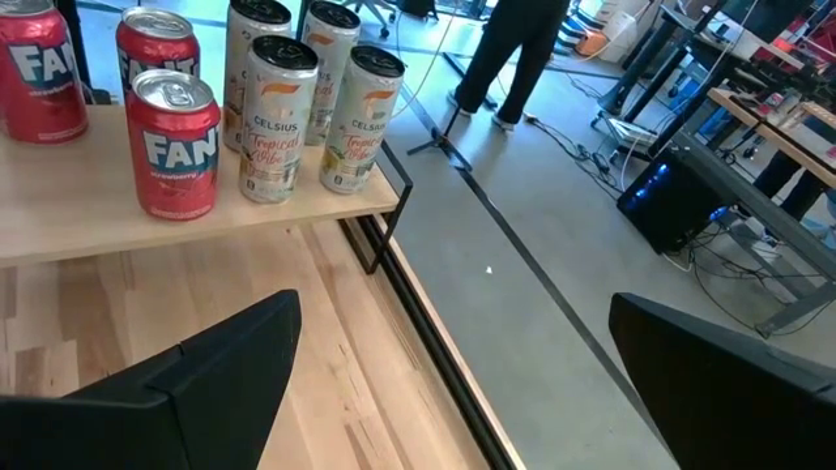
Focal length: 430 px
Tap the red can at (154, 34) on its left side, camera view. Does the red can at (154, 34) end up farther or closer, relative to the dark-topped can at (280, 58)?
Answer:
closer
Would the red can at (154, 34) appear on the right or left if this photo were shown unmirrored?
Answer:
left
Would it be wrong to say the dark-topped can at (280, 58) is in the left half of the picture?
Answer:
no
